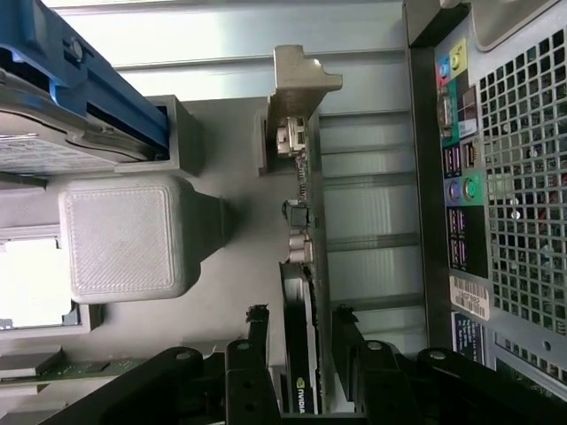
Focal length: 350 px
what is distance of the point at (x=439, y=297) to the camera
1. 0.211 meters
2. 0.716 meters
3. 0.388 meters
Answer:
1
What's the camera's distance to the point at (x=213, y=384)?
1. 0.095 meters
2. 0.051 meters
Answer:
1
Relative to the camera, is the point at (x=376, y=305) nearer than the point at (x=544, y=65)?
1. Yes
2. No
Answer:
2
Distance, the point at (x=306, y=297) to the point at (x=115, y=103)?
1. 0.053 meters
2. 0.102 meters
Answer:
2
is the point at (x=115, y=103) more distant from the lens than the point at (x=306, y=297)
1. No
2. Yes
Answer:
1
